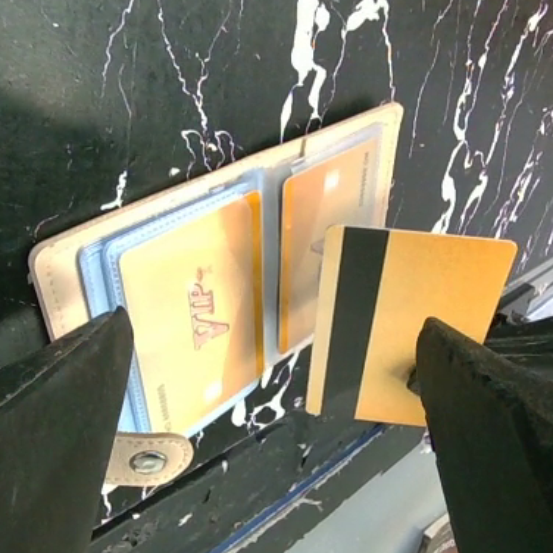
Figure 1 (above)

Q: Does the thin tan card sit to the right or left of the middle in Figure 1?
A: Left.
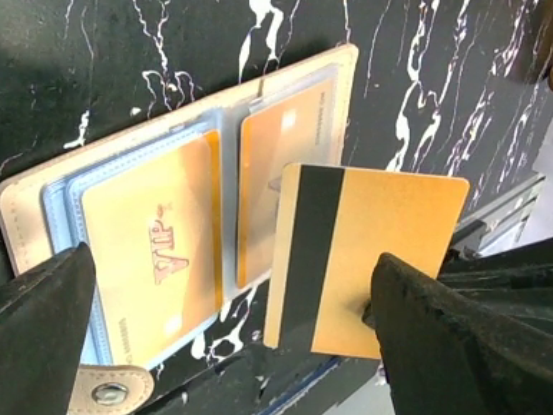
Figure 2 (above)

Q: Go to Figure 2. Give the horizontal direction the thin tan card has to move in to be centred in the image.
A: Right.
